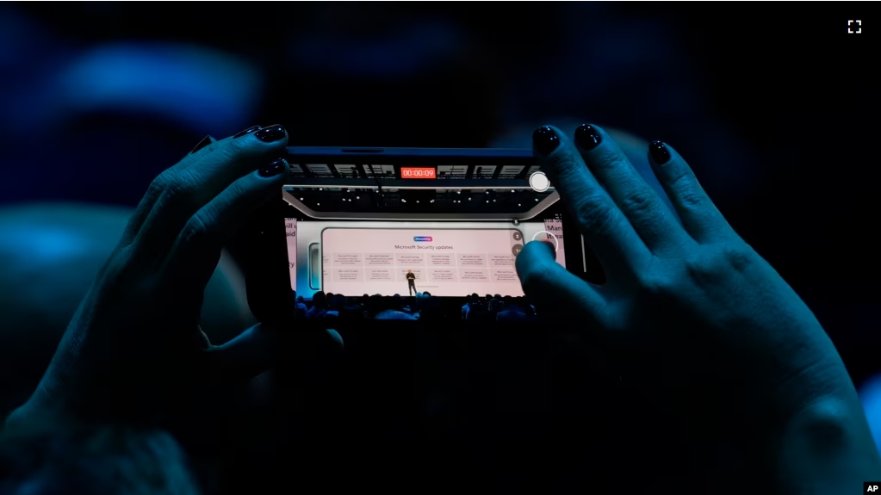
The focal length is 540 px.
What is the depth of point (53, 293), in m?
0.355
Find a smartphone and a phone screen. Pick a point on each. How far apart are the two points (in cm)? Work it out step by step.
Smartphone: at (406, 226), depth ≈ 25.6 cm
Phone screen: at (412, 256), depth ≈ 25.7 cm
Difference across the image ≈ 1.4 cm
Depth difference = 25.7 - 25.6 = 0.1 cm
Straight-line distance = √(difference across the image² + depth difference²) = √(1.4² + 0.1²) = 1.4 cm
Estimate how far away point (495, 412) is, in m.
0.283
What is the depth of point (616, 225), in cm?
17.4
